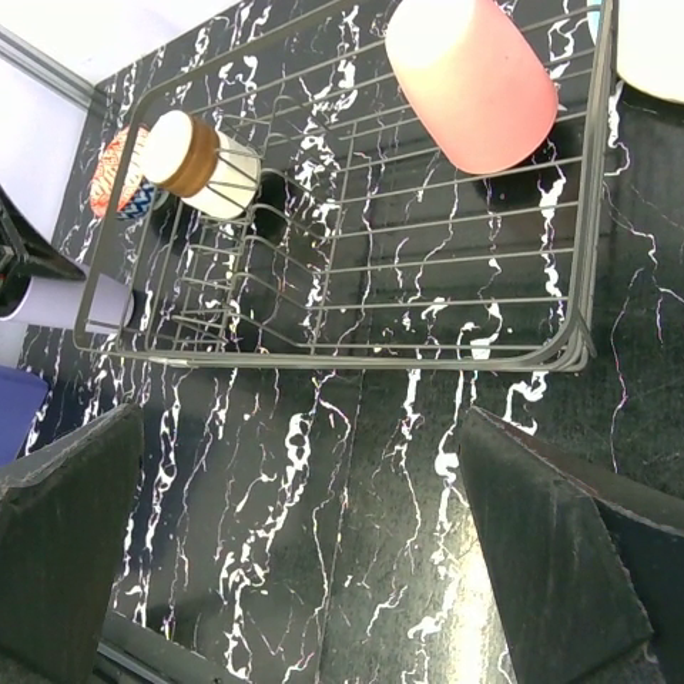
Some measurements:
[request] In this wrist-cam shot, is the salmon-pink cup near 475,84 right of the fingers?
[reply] Yes.
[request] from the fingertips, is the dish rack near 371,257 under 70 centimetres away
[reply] Yes.
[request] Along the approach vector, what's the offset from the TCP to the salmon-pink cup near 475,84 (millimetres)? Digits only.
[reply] 225
